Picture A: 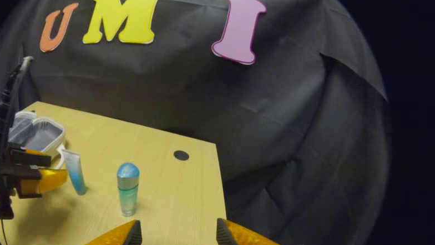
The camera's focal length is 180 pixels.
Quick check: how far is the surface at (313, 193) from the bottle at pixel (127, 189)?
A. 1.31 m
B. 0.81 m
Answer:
B
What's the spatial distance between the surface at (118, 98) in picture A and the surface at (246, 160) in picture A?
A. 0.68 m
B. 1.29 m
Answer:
A
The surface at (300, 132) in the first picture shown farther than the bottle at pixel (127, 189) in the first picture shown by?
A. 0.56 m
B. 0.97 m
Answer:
A
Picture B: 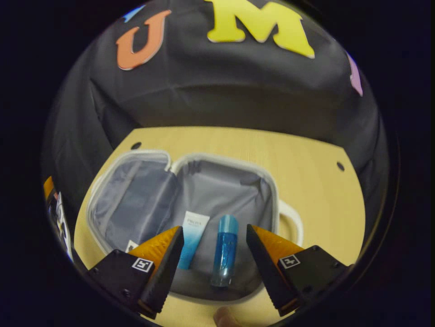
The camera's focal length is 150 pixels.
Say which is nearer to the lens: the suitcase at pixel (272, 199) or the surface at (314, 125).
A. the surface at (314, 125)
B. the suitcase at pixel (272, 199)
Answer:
B
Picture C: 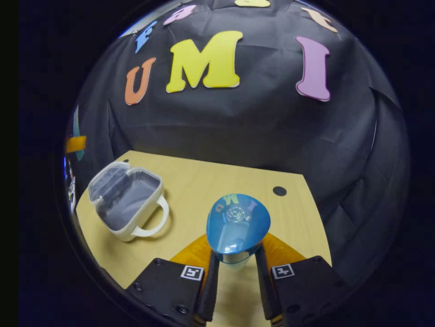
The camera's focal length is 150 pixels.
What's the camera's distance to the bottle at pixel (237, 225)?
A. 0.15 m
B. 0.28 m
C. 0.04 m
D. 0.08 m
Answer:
D
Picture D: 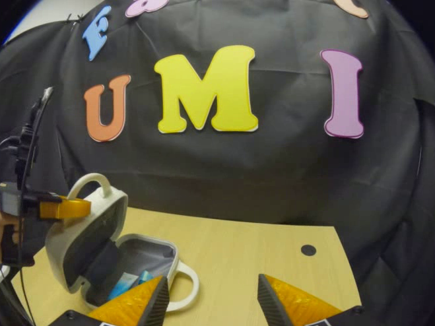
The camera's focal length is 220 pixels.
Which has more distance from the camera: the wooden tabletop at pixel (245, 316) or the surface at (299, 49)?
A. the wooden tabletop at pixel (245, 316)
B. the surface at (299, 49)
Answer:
B
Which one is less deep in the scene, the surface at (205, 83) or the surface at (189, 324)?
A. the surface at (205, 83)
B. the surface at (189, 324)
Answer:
B
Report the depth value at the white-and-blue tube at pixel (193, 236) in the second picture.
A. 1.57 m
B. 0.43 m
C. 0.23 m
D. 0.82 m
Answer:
C
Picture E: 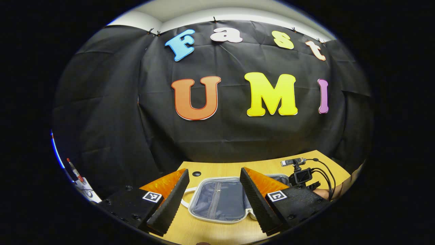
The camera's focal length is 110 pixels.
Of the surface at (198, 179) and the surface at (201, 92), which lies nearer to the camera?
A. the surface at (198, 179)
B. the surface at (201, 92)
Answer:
A
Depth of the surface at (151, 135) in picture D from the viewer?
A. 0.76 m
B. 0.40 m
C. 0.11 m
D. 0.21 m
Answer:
A
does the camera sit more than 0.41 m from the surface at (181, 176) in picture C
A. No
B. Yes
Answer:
B
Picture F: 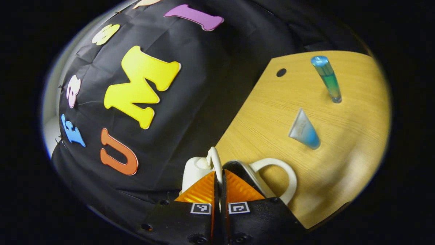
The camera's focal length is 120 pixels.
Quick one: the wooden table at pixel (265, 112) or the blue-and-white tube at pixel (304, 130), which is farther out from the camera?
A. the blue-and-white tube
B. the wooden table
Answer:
B
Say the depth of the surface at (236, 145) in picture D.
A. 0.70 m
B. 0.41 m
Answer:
A
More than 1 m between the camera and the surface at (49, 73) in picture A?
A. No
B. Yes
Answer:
A
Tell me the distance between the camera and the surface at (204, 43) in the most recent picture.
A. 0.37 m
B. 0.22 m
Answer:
A
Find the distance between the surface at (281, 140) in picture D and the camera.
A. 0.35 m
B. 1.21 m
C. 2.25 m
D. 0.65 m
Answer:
D
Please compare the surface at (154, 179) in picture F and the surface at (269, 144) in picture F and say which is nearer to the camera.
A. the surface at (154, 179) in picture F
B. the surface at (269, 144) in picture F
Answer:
B
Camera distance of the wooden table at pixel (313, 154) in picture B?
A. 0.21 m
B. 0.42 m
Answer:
B
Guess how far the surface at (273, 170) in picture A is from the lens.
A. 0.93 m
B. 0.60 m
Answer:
A
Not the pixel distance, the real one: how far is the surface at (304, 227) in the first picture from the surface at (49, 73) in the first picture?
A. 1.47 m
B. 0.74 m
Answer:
A
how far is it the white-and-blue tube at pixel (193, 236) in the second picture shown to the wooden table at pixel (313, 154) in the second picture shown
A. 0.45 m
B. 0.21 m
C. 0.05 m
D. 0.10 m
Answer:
A
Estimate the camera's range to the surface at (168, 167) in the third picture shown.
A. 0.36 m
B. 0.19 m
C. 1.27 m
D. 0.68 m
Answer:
D
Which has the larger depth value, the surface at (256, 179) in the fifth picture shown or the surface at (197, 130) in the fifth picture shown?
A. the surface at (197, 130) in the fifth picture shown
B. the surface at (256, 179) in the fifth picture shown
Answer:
A
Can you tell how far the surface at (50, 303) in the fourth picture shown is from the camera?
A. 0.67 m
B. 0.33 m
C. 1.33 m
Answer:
B
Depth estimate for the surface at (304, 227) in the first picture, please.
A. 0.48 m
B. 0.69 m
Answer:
B
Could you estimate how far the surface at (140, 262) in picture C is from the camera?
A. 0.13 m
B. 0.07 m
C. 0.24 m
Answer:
C
